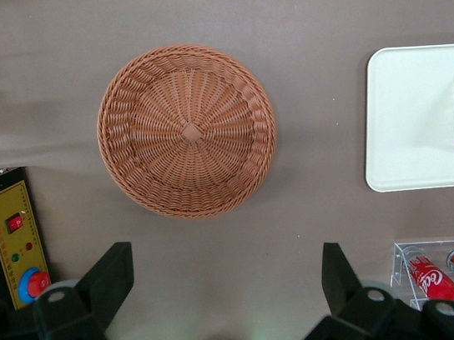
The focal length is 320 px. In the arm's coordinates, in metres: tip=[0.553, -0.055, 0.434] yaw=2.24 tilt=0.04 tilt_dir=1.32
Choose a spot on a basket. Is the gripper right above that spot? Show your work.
Basket: pixel (187, 130)
Spot straight below the gripper: (240, 127)
Offset right in the image ≈ -0.094 m
Offset up in the image ≈ -0.003 m
Image right, in the arm's axes = (cos(yaw), sin(yaw)) = (cos(2.24), sin(2.24)) = (-0.620, 0.784)
Image up, in the arm's axes = (-sin(yaw), cos(yaw)) = (-0.784, -0.620)
Move = offset right * image right + offset up * image up = -0.094 * (-0.620, 0.784) + (-0.003) * (-0.784, -0.620) = (0.061, -0.072) m
New position = tip + move = (0.553, -0.055) + (0.061, -0.072) = (0.614, -0.127) m
Distance to move = sqrt(0.061^2 + (-0.072)^2) = 0.094 m
Lined up (within 0.02 m)? 0.094 >= 0.02, so no
